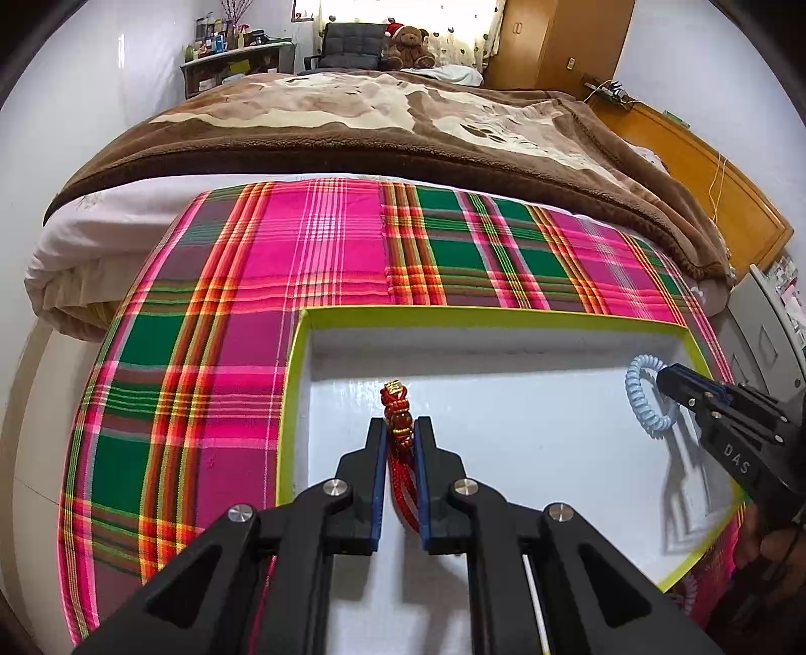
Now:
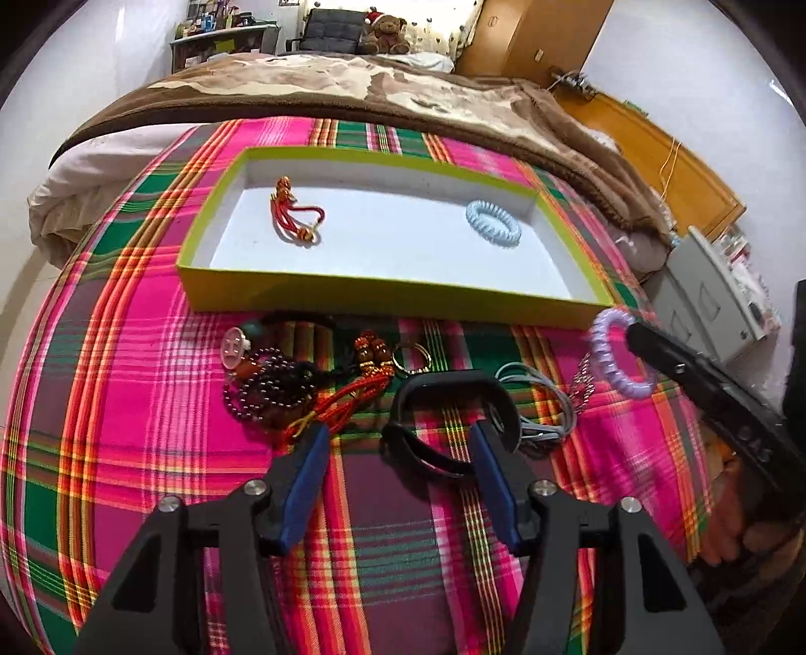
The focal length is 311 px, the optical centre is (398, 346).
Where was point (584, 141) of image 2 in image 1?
[640, 167]
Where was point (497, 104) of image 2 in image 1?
[540, 122]
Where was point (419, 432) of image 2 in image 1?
out of view
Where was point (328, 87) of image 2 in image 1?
[366, 114]
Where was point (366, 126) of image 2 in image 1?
[456, 197]
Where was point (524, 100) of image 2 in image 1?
[566, 116]
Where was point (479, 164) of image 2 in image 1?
[601, 257]
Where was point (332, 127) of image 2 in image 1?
[412, 202]
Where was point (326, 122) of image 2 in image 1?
[400, 190]
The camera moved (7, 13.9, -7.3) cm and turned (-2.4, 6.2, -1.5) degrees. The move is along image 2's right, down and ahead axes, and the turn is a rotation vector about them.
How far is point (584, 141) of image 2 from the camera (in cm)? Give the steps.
Match in image 1: (640, 167)
Lens distortion: too large to triangulate
Estimated depth ≈ 81.0 cm
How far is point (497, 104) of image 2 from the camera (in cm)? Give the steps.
Match in image 1: (540, 122)
Lens distortion: too large to triangulate
Estimated depth ≈ 108.8 cm
